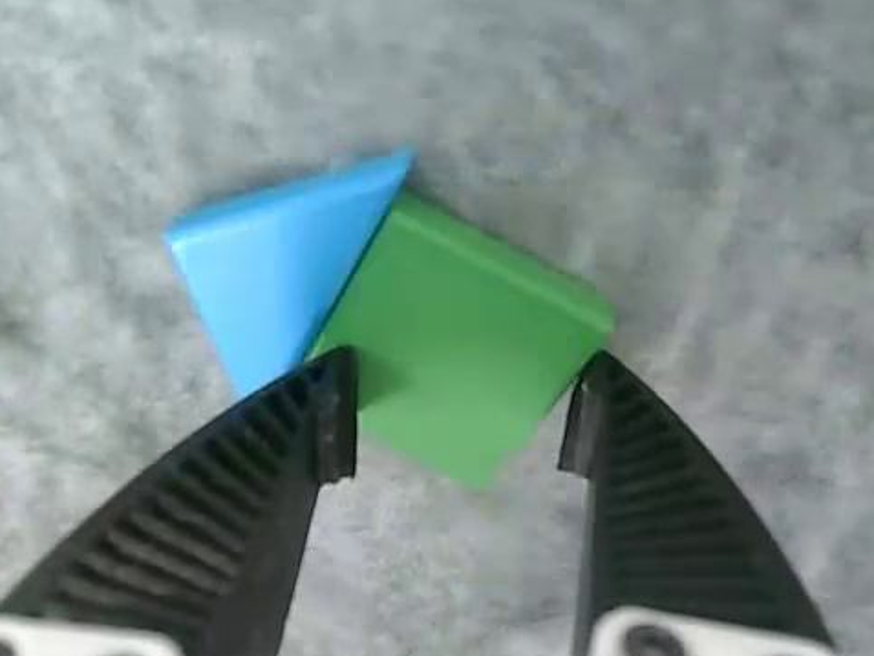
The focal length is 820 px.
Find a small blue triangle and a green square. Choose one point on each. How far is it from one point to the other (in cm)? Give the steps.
Small blue triangle: pixel (267, 258), depth ~ 11.3 cm
Green square: pixel (470, 335), depth ~ 11.4 cm
Offset in the image plane ~ 3.0 cm
Depth offset = 11.4 - 11.3 = 0.1 cm
Distance = sqrt(offset in the image plane**2 + depth offset**2) = sqrt(3.0**2 + 0.1**2) = 3.0 cm
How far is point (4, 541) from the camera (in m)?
0.143
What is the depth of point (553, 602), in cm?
14.7
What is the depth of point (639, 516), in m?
0.093
